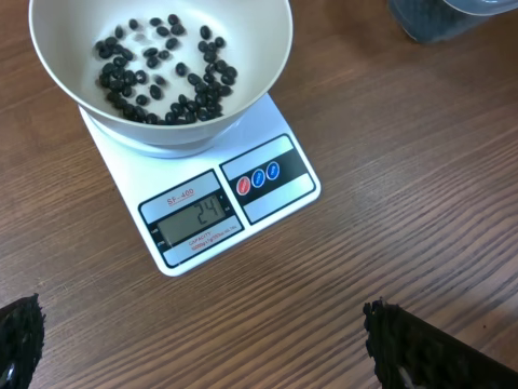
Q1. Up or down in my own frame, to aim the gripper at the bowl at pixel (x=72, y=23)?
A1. For pointing at the bowl at pixel (x=72, y=23), the required vertical shift in gripper coordinates is up.

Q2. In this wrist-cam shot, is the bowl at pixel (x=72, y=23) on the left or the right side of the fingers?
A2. For the bowl at pixel (x=72, y=23), it's left.

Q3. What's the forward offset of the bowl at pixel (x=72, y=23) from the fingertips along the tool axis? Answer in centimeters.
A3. 20.9 cm from the fingertips.

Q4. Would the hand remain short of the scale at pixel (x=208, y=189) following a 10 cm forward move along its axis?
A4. Yes

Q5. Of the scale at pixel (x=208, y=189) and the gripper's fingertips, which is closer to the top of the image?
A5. The scale at pixel (x=208, y=189) is nearer the top of the image than the gripper's fingertips.

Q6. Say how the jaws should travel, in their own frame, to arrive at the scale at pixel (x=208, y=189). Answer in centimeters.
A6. You'd move 0.4 cm left, 4.6 cm down and 18.2 cm forward.

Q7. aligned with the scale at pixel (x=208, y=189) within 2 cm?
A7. No

